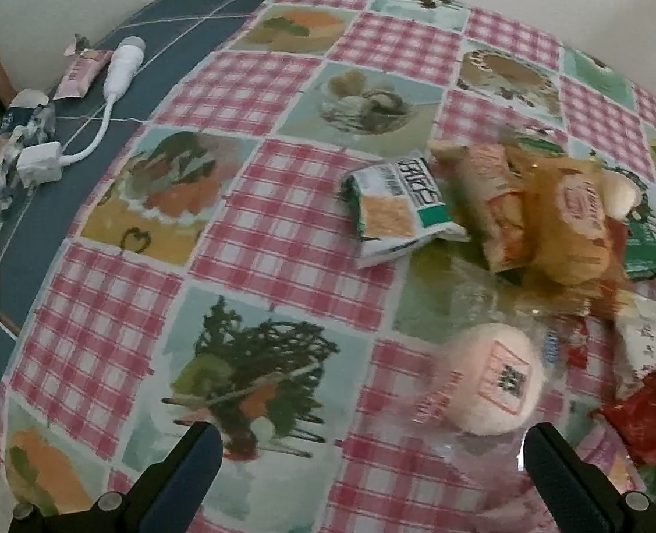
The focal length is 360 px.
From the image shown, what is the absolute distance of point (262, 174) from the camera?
249mm

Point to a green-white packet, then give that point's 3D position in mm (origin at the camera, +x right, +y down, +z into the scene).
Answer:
[401,208], at (41, -33, 199)

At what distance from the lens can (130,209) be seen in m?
0.24

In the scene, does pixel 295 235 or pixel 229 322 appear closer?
pixel 229 322

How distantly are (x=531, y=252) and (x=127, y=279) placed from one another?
0.832 ft

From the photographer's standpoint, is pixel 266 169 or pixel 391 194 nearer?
pixel 391 194

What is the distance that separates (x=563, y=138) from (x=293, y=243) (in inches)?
10.64

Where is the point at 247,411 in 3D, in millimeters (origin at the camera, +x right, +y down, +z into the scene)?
(-45, 75, 177)

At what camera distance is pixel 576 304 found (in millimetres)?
155

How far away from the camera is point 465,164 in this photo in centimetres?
21.0

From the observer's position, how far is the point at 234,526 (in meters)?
0.14

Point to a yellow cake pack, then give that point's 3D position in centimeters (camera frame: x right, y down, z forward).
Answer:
(570,226), at (12.1, -2.5, 15.1)

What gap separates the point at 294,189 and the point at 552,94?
304mm

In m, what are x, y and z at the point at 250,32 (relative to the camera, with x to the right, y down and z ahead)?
(-0.100, -0.284, 0.357)

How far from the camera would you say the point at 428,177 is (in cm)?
20.9

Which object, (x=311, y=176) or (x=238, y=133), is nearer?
(x=311, y=176)

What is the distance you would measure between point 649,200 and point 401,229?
0.28m

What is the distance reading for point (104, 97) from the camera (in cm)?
31.6

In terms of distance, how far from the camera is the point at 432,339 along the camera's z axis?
192 mm
